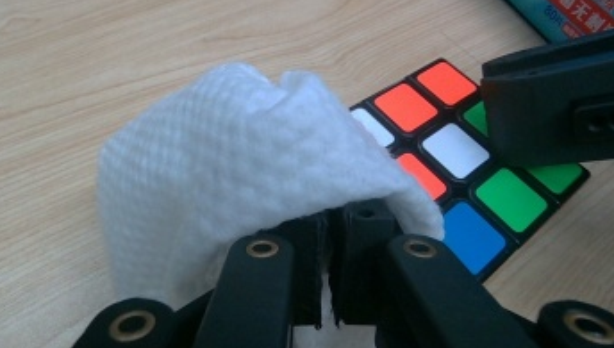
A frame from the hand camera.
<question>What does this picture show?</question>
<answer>A black gripper is holding a crumpled white tissue or cloth above a light wooden surface, with a colourful puzzle cube behind it.</answer>
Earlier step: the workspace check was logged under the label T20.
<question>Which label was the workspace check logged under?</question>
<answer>T20</answer>
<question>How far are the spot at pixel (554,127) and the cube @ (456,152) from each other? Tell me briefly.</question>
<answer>Straight line: 2.3 cm.</answer>
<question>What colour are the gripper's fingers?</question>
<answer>Black</answer>
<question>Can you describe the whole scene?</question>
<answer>Black gripper fingers hold a soft, textured white tissue or cloth over a pale wood-grain surface. Behind it lies a puzzle cube with coloured tiles, partly covered by a black object on the right. Part of a teal and red item with printed characters shows in the top right corner.</answer>
